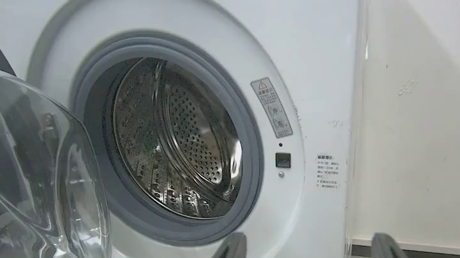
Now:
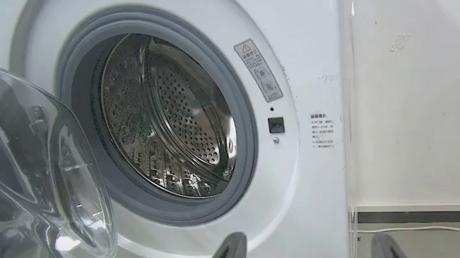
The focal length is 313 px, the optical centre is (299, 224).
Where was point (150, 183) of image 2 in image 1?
[150, 198]
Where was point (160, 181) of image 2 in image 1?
[160, 195]
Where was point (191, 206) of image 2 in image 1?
[189, 226]
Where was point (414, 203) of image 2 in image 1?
[408, 242]
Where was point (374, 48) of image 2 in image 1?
[383, 90]
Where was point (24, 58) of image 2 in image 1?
[43, 71]
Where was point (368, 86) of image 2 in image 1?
[374, 125]
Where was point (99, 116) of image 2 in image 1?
[108, 129]
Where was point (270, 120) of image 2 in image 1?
[277, 154]
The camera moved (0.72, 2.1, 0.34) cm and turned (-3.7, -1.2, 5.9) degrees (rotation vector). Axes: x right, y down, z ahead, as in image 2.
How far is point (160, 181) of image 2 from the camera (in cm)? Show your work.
In image 1: (160, 195)
Lens distortion: small
With the camera's turn undone = (160, 195) rotated by (3.7, 1.2, -5.9) degrees = (164, 189)
Disparity in y = 189 - 181 = 8 px, too small to triangulate
Depth ≈ 62.4 cm
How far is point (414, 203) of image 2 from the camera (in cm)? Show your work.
In image 1: (408, 242)
Lens distortion: small
With the camera's turn undone = (408, 242) rotated by (3.7, 1.2, -5.9) degrees = (416, 210)
Disparity in y = 210 - 203 = 7 px, too small to triangulate
Depth ≈ 101.4 cm
